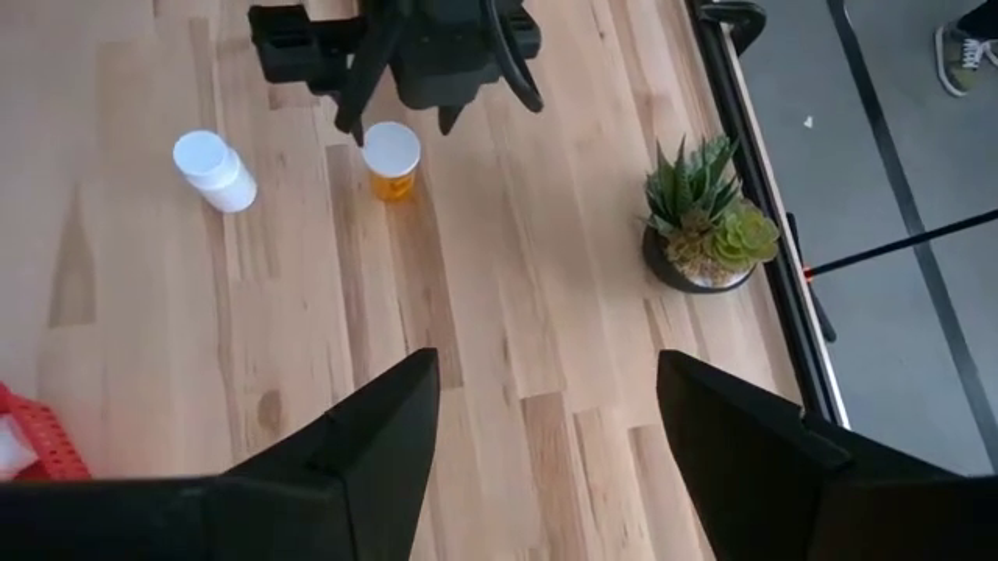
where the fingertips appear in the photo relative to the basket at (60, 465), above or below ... above
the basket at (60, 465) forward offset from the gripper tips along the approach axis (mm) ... 172
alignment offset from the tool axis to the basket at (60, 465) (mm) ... left 307, then down 175
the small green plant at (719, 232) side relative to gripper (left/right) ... right
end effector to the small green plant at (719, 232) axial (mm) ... 314
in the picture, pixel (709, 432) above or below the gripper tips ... below
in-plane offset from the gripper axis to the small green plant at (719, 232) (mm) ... right 165, then down 55
